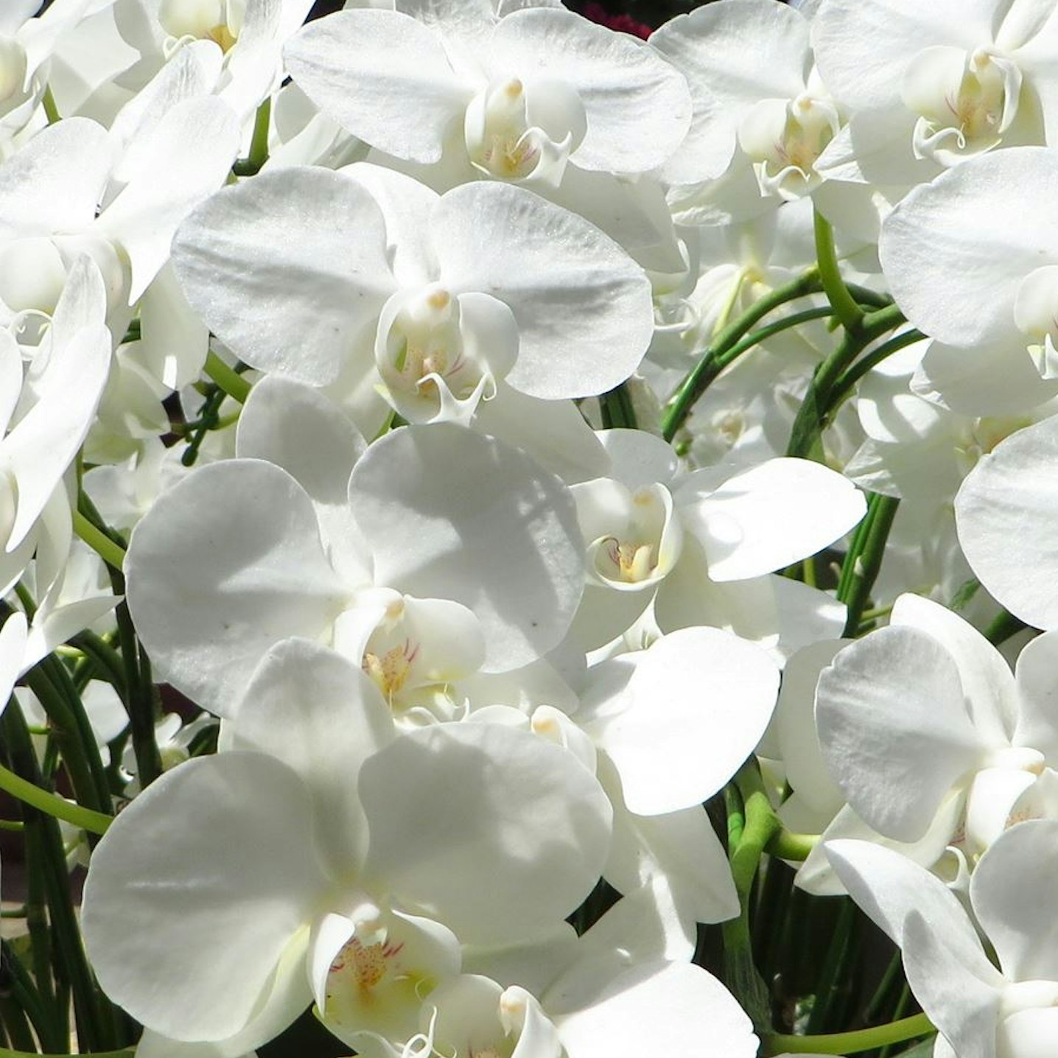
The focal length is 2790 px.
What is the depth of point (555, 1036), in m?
0.53
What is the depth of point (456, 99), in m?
0.66
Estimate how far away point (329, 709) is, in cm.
52.1
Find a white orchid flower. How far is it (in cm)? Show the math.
Pixel: (327, 851)
Edge pixels: (84, 930), (588, 778)
Size in the image = √((588 − 84)² + (930 − 778)²) = 526 px
Physical size ≈ 10.0 cm
Depth = focal length × physical size ÷ size in the image = 2790 × 10.0 ÷ 526 = 53.0 cm
